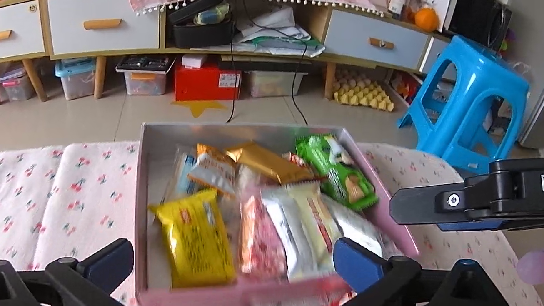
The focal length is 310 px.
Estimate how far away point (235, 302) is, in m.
0.221
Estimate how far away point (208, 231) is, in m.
0.251
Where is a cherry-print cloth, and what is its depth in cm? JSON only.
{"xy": [7, 202], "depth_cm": 27.5}
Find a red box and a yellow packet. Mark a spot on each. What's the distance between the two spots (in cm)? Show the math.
Red box: pixel (207, 81), depth ≈ 101.1 cm
Yellow packet: pixel (194, 244), depth ≈ 24.0 cm
Offset across the image ≈ 35.5 cm
Depth offset = 101.1 - 24.0 = 77.1 cm
Total distance = sqrt(offset across the image^2 + depth offset^2) = sqrt(35.5^2 + 77.1^2) = 84.9 cm
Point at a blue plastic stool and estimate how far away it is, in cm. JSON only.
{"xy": [473, 98], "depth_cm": 70.8}
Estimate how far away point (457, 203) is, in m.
0.108
